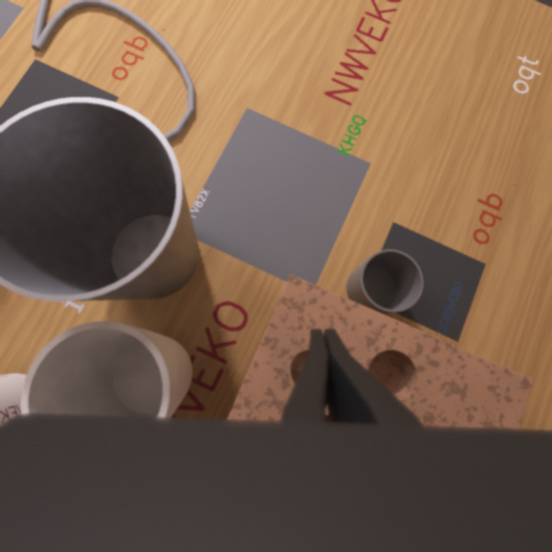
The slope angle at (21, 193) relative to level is 83 degrees.
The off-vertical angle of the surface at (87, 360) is 5 degrees.
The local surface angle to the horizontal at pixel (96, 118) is 84 degrees.
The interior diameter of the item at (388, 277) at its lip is 1.4 inches.
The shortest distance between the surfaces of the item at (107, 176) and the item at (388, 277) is 4.0 inches.
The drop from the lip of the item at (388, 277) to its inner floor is 1.4 inches.
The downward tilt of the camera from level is 80 degrees.
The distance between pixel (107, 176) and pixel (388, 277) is 7.6 inches.
